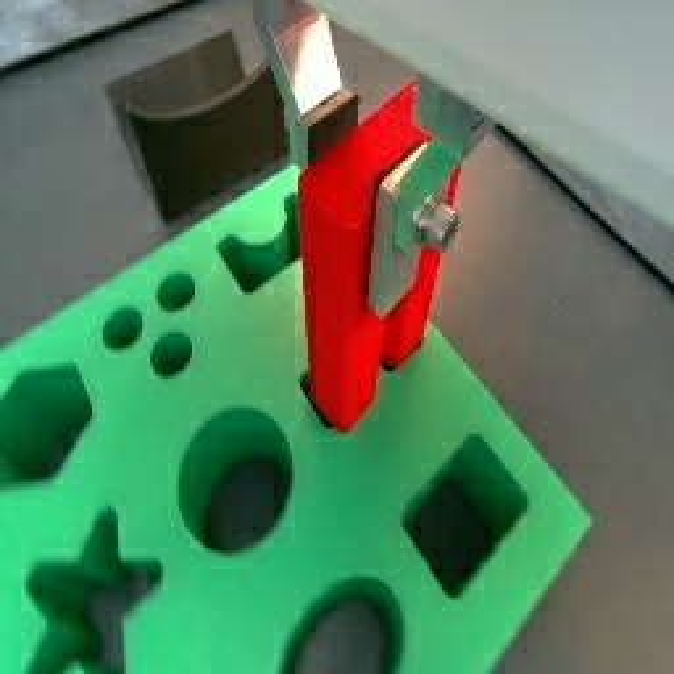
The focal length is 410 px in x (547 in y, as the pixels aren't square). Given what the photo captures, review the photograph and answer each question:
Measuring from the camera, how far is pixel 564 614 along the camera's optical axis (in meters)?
0.21

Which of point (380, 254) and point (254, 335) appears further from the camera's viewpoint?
point (254, 335)

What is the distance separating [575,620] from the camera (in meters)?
0.21

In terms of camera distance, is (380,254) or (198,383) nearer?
(380,254)

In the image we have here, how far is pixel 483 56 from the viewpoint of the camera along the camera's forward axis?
0.07 m

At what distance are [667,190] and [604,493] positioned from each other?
0.22 m

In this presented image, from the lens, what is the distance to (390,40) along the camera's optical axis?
0.264 ft

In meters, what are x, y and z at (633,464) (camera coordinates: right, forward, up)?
(0.182, 0.244, -0.056)

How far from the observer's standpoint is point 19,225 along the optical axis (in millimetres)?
323

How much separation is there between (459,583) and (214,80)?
13.76 inches

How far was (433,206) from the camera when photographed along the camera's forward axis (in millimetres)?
112

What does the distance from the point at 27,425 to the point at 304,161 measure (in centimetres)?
19.3

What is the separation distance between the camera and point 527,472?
0.19 m

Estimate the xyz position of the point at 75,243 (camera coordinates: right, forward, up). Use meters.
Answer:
(-0.196, 0.315, 0.056)

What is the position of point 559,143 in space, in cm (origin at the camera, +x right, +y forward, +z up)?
(3.8, 6.7, 2.4)

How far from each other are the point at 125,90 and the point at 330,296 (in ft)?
0.98

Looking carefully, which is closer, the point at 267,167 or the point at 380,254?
the point at 380,254

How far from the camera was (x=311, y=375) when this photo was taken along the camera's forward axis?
184mm

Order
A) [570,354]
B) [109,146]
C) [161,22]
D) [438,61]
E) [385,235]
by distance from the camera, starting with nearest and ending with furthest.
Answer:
1. [438,61]
2. [385,235]
3. [570,354]
4. [109,146]
5. [161,22]

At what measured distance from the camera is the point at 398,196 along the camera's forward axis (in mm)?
113

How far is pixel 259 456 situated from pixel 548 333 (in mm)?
204

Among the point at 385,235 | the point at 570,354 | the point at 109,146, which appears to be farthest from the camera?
the point at 109,146

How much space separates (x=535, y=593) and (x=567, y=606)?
0.206ft
